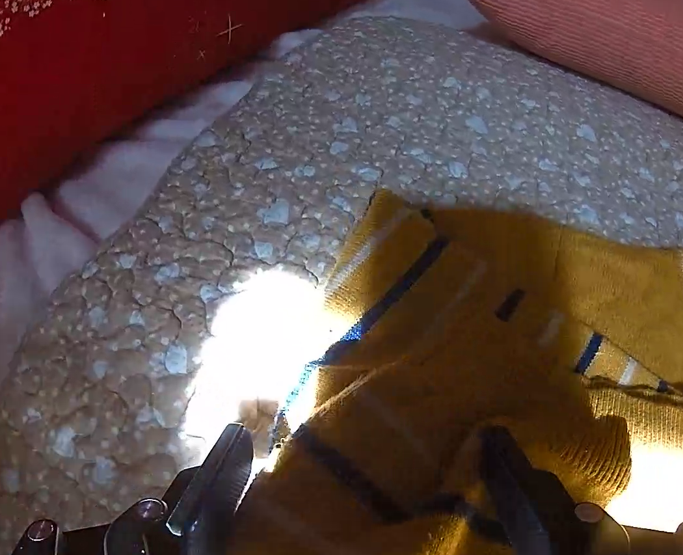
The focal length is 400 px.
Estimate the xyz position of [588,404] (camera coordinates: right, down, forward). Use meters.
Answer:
(0.090, 0.044, 0.120)

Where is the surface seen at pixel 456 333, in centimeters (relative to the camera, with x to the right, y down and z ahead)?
(4.0, 1.9, 13.3)

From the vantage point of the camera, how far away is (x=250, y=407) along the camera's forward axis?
0.140m

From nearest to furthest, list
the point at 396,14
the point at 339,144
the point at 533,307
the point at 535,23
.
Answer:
the point at 533,307
the point at 339,144
the point at 535,23
the point at 396,14

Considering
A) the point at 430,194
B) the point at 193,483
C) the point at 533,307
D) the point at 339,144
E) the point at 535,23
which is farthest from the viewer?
the point at 535,23

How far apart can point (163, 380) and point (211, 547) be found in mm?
86

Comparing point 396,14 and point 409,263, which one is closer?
point 409,263

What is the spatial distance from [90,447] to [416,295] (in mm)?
144

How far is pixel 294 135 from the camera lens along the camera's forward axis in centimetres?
24.4

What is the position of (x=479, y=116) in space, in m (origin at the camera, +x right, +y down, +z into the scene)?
(0.094, -0.115, 0.254)

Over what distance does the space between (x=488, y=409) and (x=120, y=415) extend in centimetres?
13.9

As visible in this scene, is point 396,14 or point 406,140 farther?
point 396,14

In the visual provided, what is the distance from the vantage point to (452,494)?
9.4 cm

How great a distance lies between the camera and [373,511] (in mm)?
93

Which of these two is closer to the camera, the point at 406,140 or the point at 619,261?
the point at 619,261

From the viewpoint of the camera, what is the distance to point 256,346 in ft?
0.509

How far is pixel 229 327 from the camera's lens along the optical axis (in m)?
0.161

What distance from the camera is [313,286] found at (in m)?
0.172

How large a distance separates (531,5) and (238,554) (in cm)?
41.0

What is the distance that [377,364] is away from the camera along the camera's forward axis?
0.409 feet

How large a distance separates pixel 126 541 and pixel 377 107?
27.3 centimetres

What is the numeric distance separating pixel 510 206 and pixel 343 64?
0.195m

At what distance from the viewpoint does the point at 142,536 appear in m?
0.059
